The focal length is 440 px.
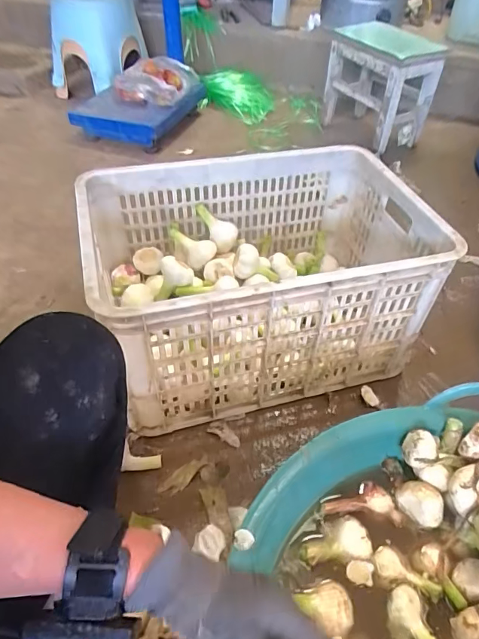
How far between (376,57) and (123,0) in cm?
78.8

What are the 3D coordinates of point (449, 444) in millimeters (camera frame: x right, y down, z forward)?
(264, 158, 535)

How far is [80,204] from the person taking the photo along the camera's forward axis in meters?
0.661

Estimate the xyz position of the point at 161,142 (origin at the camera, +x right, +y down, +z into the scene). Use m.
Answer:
(-0.243, -0.557, 1.392)

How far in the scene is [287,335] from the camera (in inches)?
25.14

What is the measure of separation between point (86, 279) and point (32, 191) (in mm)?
855

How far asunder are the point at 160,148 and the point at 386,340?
1.023 metres

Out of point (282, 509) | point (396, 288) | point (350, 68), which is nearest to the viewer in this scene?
point (282, 509)

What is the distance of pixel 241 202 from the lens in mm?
843

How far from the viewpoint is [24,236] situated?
110.1 cm

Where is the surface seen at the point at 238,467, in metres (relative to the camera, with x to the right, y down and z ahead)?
(-0.001, 0.234, 0.682)

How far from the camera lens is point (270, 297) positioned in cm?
55.3

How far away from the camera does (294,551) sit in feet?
1.592

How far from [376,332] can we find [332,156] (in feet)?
1.169

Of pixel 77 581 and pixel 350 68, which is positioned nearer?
pixel 77 581

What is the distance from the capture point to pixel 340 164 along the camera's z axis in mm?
836

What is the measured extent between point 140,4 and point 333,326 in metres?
1.429

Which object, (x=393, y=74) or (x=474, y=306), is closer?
(x=474, y=306)

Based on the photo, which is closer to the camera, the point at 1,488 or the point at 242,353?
the point at 1,488

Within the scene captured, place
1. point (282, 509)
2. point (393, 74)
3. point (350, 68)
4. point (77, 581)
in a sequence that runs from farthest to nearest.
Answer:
1. point (350, 68)
2. point (393, 74)
3. point (282, 509)
4. point (77, 581)

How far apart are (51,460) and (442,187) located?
146.1 cm

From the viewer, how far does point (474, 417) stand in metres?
0.548

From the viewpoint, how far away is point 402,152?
155.4 cm
